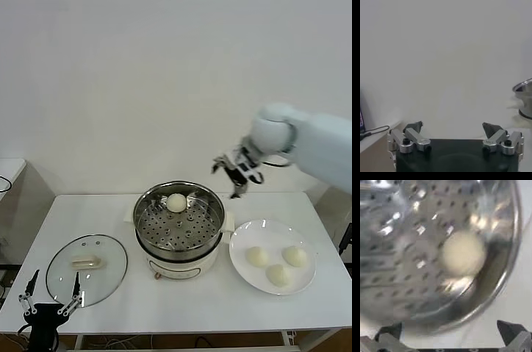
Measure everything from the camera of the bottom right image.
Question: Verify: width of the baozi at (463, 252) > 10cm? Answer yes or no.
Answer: No

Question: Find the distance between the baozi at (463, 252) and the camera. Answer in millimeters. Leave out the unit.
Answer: 354

